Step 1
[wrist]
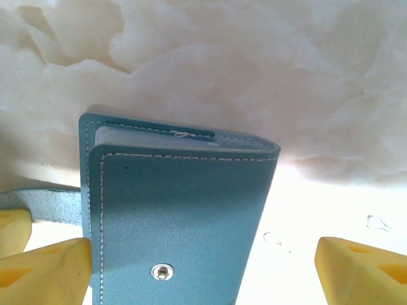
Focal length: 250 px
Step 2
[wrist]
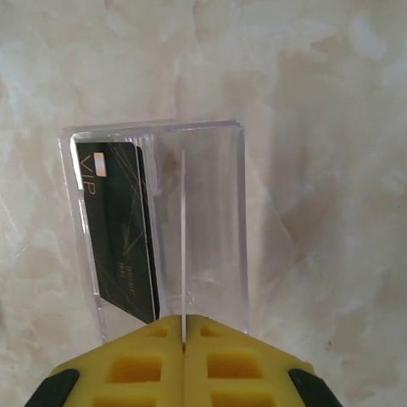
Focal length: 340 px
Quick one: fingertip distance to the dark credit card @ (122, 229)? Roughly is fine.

7 cm

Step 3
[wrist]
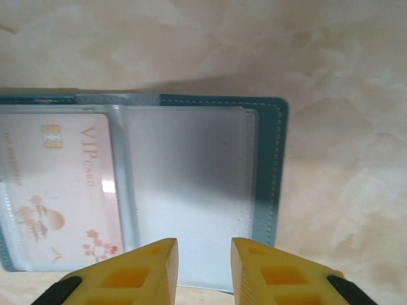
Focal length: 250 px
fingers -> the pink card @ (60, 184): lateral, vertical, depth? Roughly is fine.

left by 7 cm / up by 0 cm / forward by 4 cm

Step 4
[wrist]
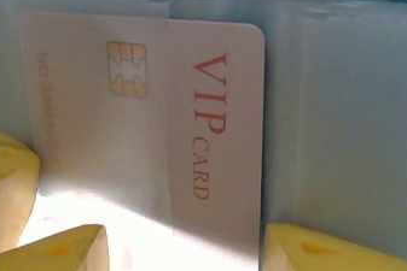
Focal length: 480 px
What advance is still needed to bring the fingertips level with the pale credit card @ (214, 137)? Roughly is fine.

1 cm

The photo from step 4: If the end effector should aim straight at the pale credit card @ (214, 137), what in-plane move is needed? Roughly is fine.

right by 1 cm / up by 2 cm

